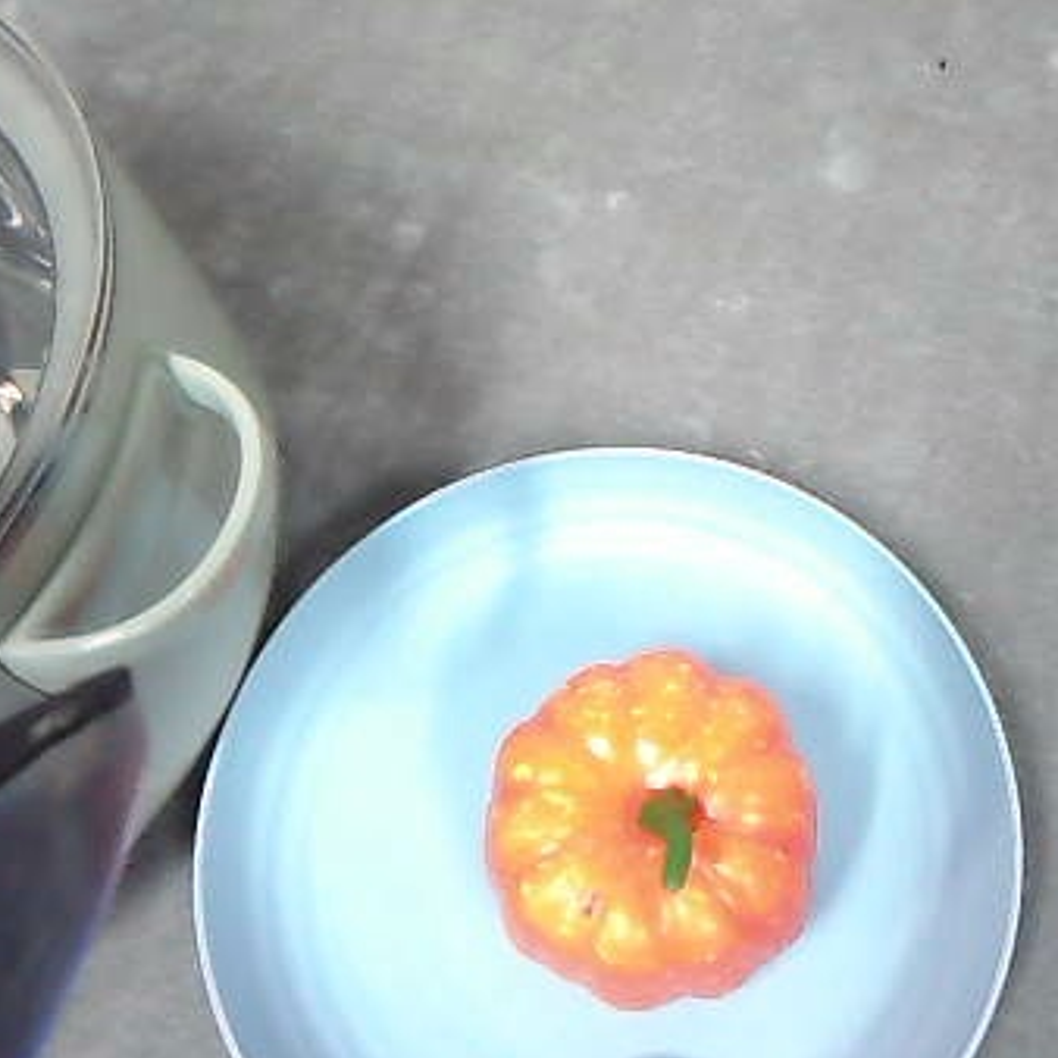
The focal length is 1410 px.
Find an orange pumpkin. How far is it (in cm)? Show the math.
Position in the image: (655, 806)
Edge pixels: (652, 652), (652, 1003)
Size in pixels = 1003 − 652 = 351 px
Real size ≈ 7.6 cm
Distance = focal length × real size / size in pixels = 1410 × 7.6 / 351 = 30.5 cm
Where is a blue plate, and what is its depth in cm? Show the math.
Position in the image: (405, 1047)
Edge pixels: (201, 820), (1018, 820)
Size in pixels = 1018 − 201 = 817 px
Real size ≈ 19.8 cm
Distance = focal length × real size / size in pixels = 1410 × 19.8 / 817 = 34.2 cm
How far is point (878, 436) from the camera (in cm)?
41.4
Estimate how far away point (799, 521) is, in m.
0.380
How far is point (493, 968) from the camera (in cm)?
34.7
